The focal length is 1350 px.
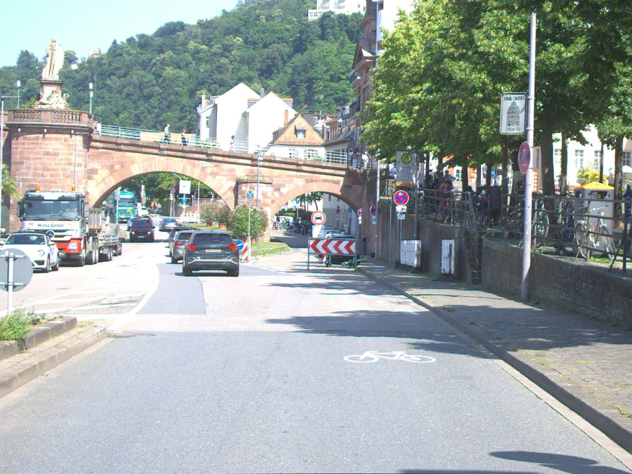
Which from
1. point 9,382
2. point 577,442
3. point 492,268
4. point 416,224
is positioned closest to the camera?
point 577,442

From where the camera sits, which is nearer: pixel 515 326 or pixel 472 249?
pixel 515 326

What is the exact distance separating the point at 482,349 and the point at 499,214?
69.6 feet

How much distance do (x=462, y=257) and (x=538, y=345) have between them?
776 inches

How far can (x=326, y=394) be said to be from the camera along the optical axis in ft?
38.5

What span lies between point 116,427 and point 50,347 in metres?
5.11

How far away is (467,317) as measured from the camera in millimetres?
21013

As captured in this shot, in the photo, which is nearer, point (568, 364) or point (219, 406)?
point (219, 406)

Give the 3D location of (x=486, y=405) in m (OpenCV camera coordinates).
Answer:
(1.41, 1.39, 11.18)

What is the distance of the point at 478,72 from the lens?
95.5ft

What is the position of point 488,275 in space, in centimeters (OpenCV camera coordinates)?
(436, 96, 3429)

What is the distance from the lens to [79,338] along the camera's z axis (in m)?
16.2

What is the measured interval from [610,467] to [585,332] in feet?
31.4

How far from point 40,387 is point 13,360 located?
678 millimetres

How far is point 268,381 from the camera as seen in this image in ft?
41.8

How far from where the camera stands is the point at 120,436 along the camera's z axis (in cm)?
958

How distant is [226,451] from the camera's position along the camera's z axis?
8.86 m

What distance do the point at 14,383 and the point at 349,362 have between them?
414 cm

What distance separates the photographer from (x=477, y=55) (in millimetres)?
30230

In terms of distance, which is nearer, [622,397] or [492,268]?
[622,397]

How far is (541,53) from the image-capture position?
2724cm

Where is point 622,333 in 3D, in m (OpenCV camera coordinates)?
(4.01, 1.25, 17.63)

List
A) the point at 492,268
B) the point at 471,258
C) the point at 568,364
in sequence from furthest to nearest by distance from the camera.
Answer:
the point at 471,258, the point at 492,268, the point at 568,364
